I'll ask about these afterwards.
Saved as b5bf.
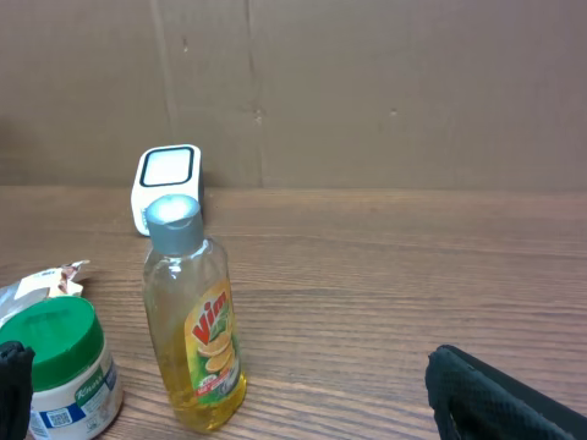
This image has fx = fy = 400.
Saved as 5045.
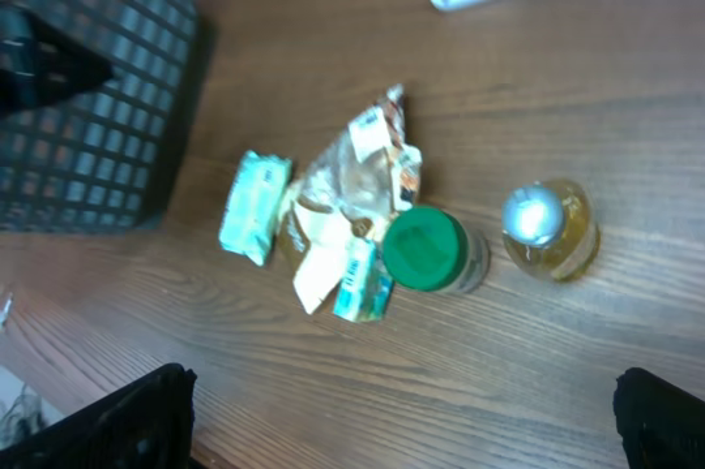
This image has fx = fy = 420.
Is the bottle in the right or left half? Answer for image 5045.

right

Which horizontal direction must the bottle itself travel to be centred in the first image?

right

